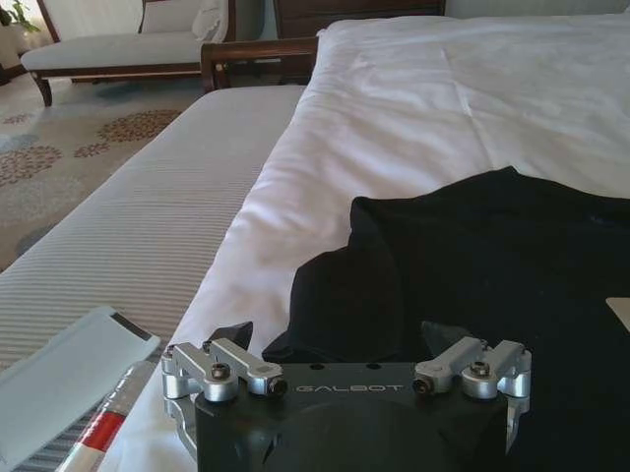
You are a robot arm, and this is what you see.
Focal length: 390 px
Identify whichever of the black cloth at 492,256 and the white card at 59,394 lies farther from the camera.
The white card.

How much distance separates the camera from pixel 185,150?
1015 millimeters.

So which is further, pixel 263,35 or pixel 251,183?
Pixel 263,35.

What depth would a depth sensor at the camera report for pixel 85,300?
578 millimeters.

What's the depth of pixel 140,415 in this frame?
255 millimeters.

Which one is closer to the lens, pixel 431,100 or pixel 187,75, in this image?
Pixel 431,100.

